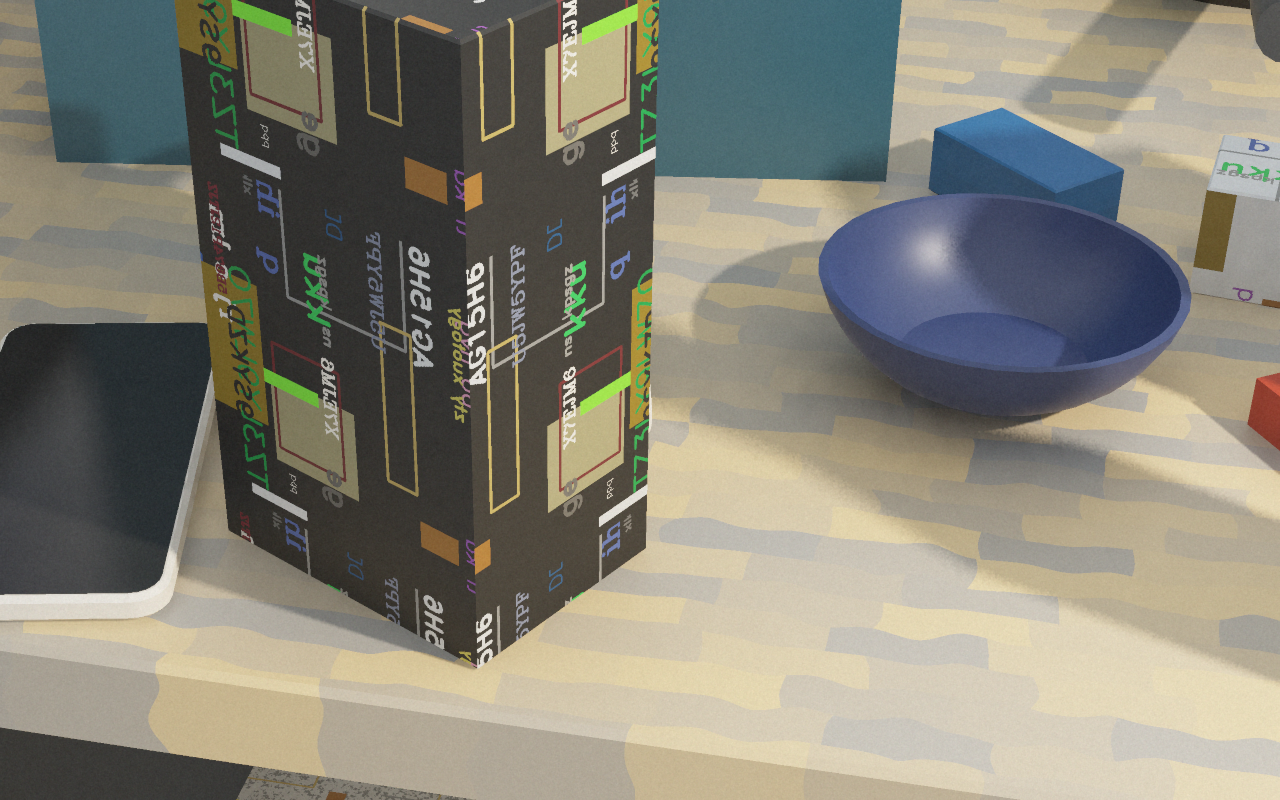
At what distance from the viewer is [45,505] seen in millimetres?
585

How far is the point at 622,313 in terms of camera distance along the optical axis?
21.13 inches

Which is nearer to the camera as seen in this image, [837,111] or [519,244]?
[519,244]

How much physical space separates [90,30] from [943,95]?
32.4cm

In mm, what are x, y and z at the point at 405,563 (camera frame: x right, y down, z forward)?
(-59, 41, 543)

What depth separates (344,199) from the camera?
498mm

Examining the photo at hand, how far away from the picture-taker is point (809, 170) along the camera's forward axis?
30.65 inches

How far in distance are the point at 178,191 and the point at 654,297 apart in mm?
182

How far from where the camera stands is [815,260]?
72.9 cm

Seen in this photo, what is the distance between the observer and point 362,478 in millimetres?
539

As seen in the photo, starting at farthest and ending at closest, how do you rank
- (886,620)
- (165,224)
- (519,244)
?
(165,224) > (886,620) > (519,244)

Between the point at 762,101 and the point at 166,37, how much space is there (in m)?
0.210

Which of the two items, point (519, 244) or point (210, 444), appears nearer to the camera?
point (519, 244)

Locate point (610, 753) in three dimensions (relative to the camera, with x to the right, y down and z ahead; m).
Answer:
(-0.007, 0.086, 0.526)

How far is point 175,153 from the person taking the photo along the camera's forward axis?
0.779m

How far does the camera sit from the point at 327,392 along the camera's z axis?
0.534 metres

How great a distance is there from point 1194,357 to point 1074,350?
3.9 cm
